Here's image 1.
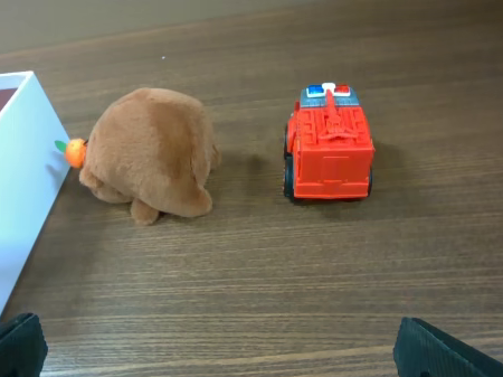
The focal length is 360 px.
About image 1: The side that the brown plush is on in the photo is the left.
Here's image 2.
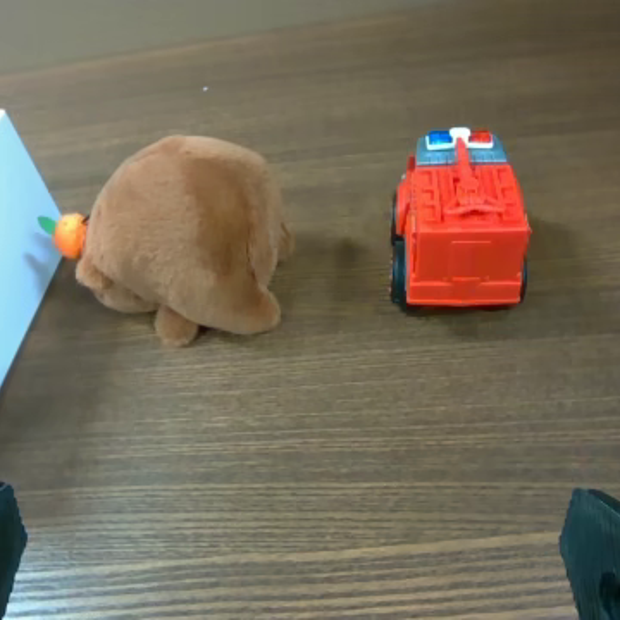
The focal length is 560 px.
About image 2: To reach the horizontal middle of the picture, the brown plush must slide right.
